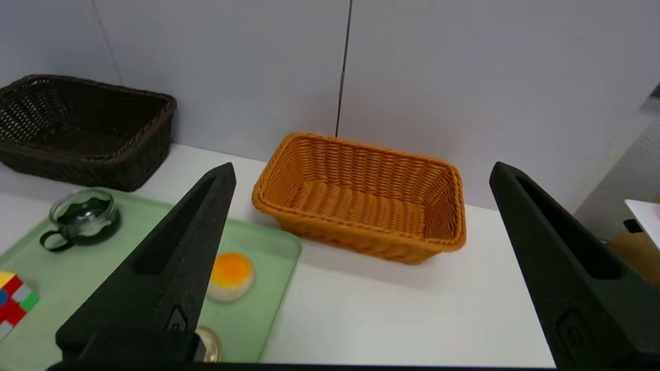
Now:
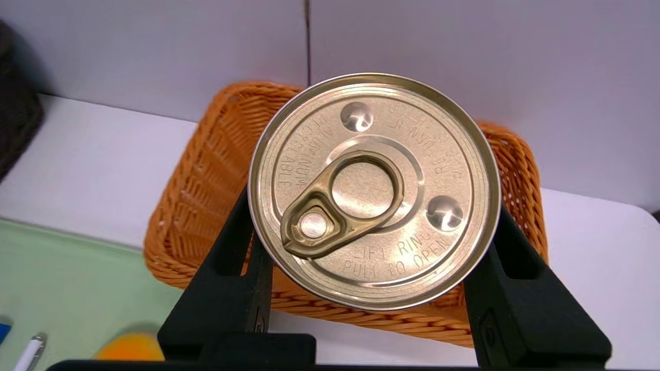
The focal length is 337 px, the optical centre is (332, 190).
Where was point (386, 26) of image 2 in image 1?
[378, 103]
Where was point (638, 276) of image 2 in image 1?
hidden
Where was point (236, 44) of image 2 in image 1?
[299, 111]
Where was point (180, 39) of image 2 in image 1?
[268, 108]
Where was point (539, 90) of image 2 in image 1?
[459, 138]
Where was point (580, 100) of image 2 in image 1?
[481, 144]
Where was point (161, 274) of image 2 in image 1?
[259, 206]
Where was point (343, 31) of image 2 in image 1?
[356, 106]
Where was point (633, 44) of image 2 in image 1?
[495, 115]
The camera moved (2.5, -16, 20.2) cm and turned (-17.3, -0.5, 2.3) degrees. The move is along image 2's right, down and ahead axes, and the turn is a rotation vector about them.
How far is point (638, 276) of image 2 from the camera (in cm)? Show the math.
Match in image 1: hidden, so can't triangulate
Estimated depth ≈ 34.2 cm
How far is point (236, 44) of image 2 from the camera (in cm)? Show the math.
Match in image 1: (299, 111)
Lens distortion: small
Corrected for the turn = (299, 111) rotated by (17.3, 0.5, -2.3) degrees = (292, -7)
Parallax in x = 292 - 236 = 56 px
Pixels from centre = 292 - 332 = -40 px
Depth = (focal length * move right - pixels from centre * move ahead) / parallax = (337 * 2.5 - (-40) * 20.2) / 56 = (842.5 - (-808)) / 56 = 1650.5 / 56 = 29.5 cm
